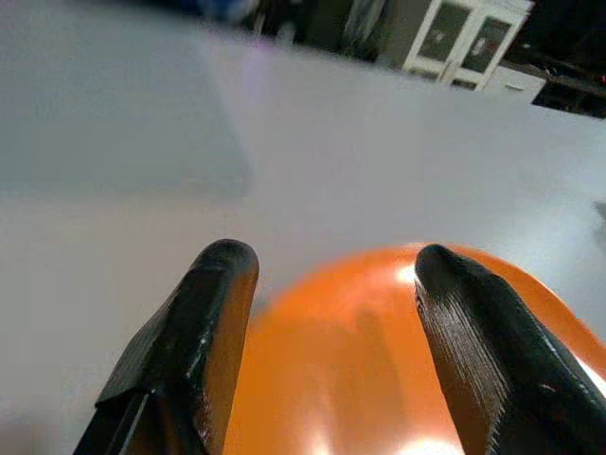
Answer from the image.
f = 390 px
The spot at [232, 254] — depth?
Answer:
It's 9.2 centimeters away.
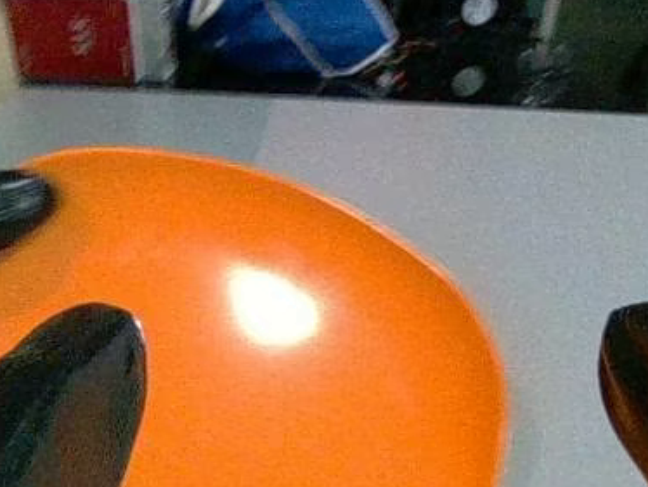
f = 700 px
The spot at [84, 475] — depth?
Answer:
It's 7.7 centimeters away.
